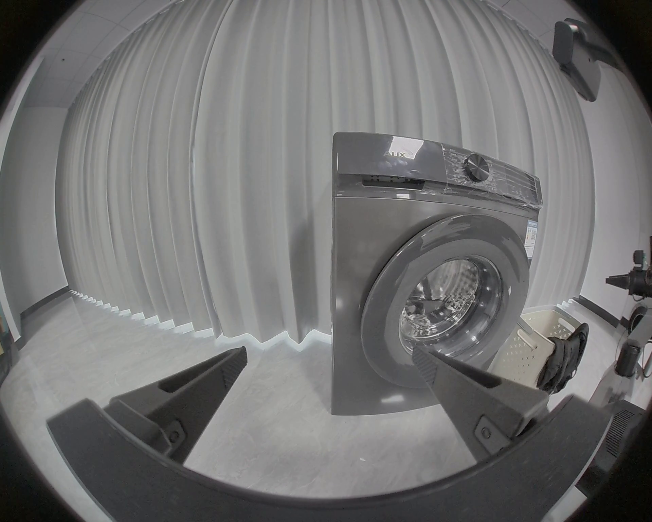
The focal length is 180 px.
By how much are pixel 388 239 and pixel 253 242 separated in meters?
0.604

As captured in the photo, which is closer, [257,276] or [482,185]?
[482,185]

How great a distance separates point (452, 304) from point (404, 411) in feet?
1.481

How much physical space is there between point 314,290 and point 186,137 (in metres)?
1.025

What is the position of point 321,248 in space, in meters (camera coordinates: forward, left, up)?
(0.816, 0.017, 0.056)

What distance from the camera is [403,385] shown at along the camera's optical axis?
42.4 cm

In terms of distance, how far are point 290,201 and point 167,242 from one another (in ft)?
2.527

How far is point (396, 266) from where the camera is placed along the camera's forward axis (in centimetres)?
32.0

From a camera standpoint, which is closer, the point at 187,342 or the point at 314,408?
the point at 314,408

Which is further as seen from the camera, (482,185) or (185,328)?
(185,328)

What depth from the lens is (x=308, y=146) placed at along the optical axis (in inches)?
28.17

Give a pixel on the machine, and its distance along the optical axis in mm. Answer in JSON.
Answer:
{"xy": [380, 272], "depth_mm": 353}

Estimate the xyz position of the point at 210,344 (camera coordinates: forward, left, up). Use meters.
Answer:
(0.852, 0.667, -0.486)

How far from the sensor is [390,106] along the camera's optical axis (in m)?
0.636

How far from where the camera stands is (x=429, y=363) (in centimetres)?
7.8

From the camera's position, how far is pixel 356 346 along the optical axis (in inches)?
15.90

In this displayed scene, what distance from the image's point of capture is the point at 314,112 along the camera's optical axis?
0.655 metres

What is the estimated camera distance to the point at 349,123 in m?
0.680
